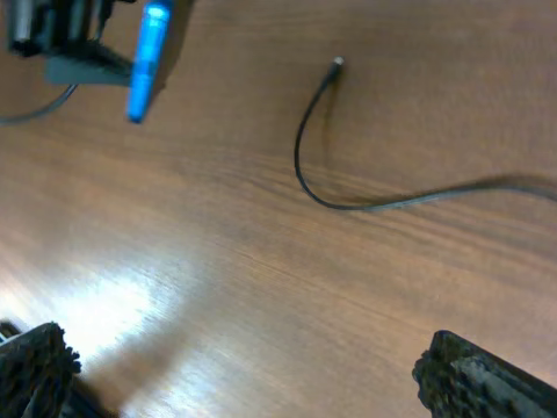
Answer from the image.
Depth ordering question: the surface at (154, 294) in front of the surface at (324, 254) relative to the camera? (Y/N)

N.

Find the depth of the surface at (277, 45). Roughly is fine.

About 16 inches from the camera.

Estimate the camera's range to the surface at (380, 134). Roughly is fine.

Roughly 13 inches from the viewpoint.

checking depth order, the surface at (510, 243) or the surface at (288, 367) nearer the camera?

It's the surface at (510, 243).

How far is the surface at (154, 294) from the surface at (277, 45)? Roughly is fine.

approx 12 inches

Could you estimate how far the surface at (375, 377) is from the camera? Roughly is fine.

Somewhere near 12 inches.

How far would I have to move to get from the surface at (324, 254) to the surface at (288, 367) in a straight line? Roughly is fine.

4 inches or so.

